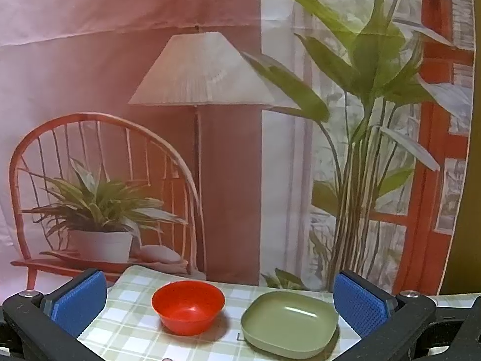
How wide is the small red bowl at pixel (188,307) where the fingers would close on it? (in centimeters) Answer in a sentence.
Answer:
The width of the small red bowl at pixel (188,307) is 11 cm.
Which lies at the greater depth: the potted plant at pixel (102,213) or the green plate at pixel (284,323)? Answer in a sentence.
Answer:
Checking the potted plant at pixel (102,213) against the green plate at pixel (284,323), the farther from the camera turns out to be the potted plant.
